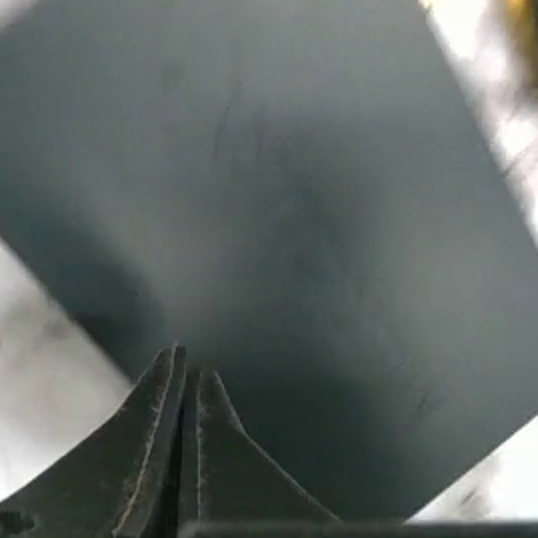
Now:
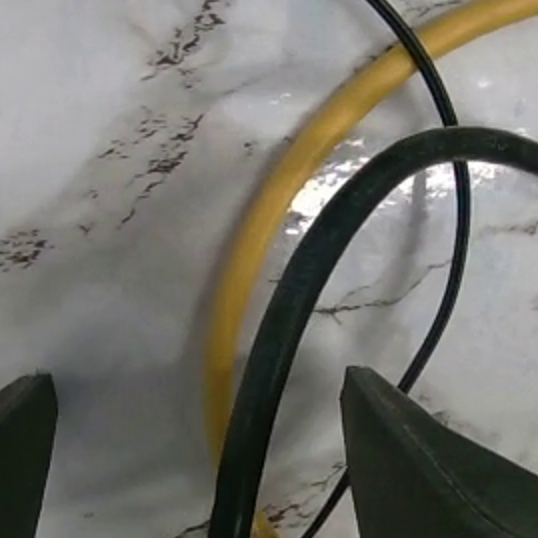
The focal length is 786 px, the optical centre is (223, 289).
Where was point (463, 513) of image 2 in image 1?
on the gripper
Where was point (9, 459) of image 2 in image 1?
on the gripper
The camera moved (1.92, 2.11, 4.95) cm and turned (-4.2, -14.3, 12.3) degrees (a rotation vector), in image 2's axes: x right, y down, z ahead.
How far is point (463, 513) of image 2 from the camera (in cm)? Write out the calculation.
Match in image 1: it moves with the camera, so can't triangulate
Depth ~ 7.9 cm
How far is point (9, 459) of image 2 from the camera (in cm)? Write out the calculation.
Match in image 1: it moves with the camera, so can't triangulate
Depth ~ 11.7 cm
